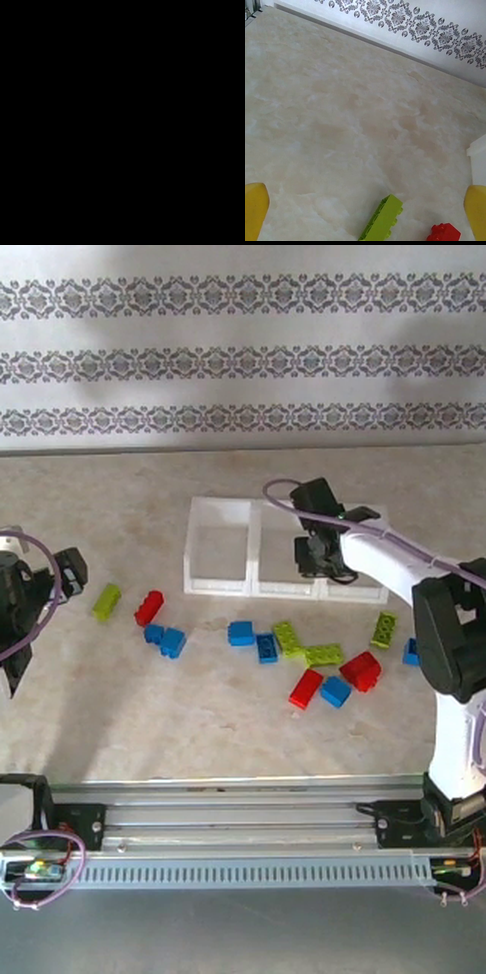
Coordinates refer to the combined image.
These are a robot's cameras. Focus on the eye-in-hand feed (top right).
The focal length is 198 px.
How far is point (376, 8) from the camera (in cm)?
43.1
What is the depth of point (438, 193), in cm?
30.6
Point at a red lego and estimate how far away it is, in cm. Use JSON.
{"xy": [443, 233], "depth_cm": 24.2}
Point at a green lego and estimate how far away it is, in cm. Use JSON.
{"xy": [380, 221], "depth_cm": 22.7}
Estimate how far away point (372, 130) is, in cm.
33.6
